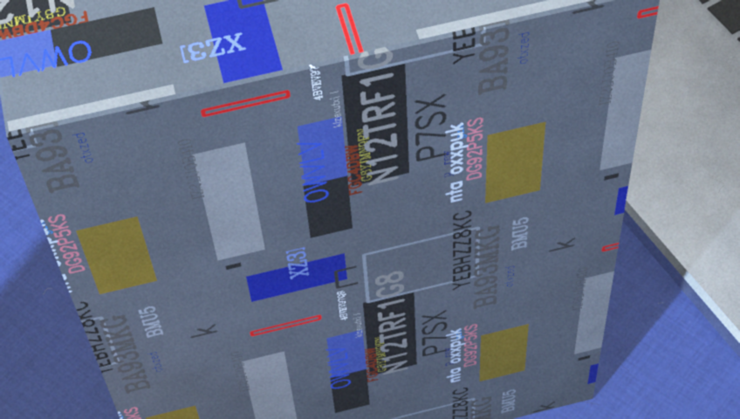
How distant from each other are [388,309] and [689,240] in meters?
0.158

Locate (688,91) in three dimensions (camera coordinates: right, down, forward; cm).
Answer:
(12.5, -4.6, 61.5)

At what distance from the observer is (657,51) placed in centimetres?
62.7

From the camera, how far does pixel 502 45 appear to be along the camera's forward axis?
37.7 cm

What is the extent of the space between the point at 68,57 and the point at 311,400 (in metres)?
0.173

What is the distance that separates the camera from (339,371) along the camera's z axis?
49.2 cm

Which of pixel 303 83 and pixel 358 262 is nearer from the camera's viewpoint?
pixel 303 83

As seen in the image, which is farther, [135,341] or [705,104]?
[705,104]

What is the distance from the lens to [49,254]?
23.65 inches

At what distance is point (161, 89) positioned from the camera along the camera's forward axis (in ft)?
1.193

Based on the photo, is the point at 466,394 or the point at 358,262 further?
the point at 466,394

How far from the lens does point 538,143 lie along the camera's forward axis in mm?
415

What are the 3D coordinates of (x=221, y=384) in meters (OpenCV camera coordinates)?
(-0.045, 0.053, 0.480)

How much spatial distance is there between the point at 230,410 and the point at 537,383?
10.9 cm

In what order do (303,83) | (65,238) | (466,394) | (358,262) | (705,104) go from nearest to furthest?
(303,83)
(65,238)
(358,262)
(466,394)
(705,104)

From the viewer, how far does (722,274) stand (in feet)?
1.868

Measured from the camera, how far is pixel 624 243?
0.592 m

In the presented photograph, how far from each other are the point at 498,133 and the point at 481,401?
0.154m

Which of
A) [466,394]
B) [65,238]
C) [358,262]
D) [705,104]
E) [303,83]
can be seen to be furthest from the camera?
[705,104]

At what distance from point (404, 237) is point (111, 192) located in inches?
3.54

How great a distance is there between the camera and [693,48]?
62.7 centimetres

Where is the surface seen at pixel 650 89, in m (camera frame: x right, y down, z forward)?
(0.110, -0.047, 0.616)

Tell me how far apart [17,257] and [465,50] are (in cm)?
28.1
